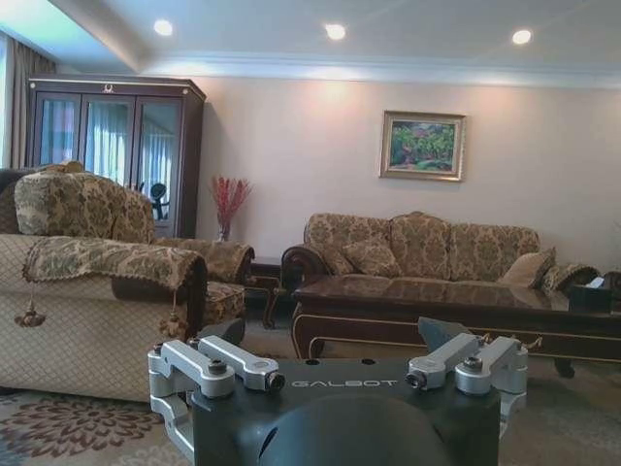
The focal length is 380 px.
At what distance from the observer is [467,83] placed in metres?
3.45

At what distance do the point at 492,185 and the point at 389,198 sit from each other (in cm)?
92.9

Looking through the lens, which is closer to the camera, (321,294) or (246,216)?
(321,294)

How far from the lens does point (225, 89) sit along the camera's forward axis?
3602 millimetres

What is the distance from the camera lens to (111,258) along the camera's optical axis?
130.0 centimetres

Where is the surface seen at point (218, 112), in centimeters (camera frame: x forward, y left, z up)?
(360.4, 87.4, 120.3)

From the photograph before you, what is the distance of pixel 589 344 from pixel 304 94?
294.9 cm

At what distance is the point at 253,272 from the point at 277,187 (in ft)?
3.49

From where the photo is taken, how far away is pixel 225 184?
3.37 metres

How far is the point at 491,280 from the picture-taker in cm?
307.0

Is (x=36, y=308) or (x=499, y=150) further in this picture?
(x=499, y=150)

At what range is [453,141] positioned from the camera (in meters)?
3.45

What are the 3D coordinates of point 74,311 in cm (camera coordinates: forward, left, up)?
(141.0, 88.0, -26.7)

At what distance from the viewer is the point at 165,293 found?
4.288ft

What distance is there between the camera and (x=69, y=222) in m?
1.53

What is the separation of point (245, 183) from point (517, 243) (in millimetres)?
2406

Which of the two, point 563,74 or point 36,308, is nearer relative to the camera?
point 36,308

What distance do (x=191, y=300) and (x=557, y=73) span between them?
3.72 m

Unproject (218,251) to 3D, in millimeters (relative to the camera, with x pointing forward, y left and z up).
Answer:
(2201, 532, -73)

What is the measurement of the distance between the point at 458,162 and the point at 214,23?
2.40 metres

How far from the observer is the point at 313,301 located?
5.140ft
